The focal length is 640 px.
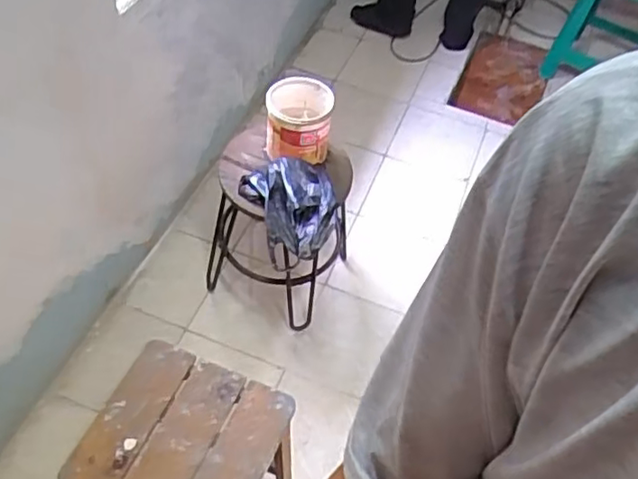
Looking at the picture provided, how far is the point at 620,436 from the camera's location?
0.791 ft

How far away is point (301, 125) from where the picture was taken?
60.88 inches

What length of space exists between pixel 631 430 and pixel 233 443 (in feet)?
3.077

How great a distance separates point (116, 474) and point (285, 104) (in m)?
0.946

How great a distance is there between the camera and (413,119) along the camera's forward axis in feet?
8.633

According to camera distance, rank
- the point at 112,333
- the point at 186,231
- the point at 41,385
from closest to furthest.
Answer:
the point at 41,385 → the point at 112,333 → the point at 186,231

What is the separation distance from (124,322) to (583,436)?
1690 millimetres

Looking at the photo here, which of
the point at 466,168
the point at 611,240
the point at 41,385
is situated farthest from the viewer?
the point at 466,168

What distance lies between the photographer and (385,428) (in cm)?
39.4

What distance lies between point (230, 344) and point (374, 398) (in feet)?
4.756

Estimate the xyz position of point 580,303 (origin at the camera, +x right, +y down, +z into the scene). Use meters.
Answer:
(0.103, 0.025, 0.255)

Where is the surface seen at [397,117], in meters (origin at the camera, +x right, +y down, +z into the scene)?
(0.316, -0.488, 2.596)

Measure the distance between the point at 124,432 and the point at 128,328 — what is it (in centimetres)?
75.7

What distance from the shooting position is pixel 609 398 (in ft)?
0.818

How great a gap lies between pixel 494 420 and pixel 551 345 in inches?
2.97

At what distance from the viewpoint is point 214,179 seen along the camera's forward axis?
2202mm

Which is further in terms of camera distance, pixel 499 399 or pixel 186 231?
pixel 186 231

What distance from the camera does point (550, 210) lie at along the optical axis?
0.882ft

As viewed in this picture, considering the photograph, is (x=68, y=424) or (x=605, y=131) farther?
(x=68, y=424)

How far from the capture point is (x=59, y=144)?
1449mm

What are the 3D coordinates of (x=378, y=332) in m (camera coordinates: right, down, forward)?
(0.170, 0.264, 1.844)

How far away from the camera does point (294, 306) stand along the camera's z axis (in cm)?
187.9

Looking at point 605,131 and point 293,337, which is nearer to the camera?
point 605,131
